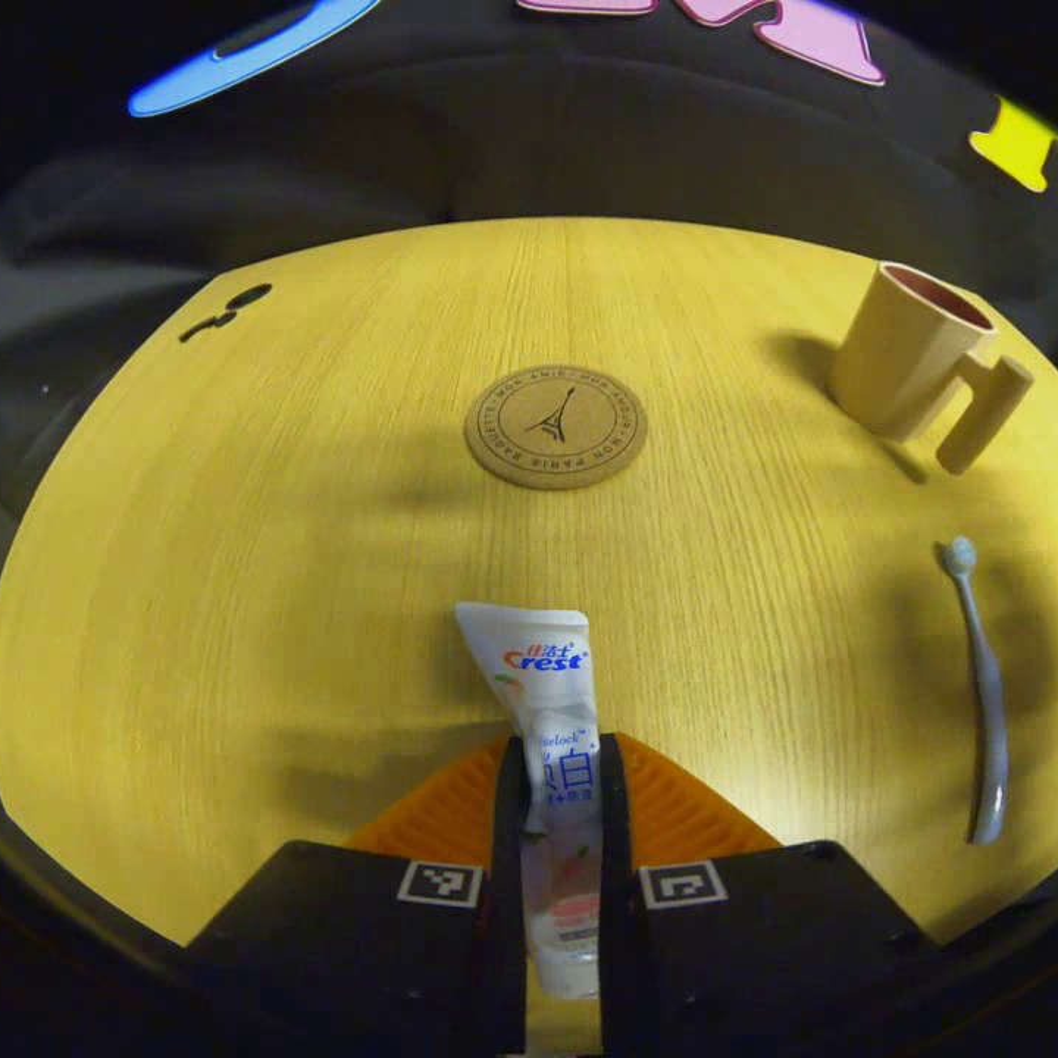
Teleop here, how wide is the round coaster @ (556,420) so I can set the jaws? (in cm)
9.3 cm

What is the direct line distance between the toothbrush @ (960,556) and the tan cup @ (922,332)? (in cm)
13.3 cm

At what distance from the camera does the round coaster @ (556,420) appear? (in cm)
23.4 cm

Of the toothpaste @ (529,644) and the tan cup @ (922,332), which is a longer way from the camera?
The tan cup

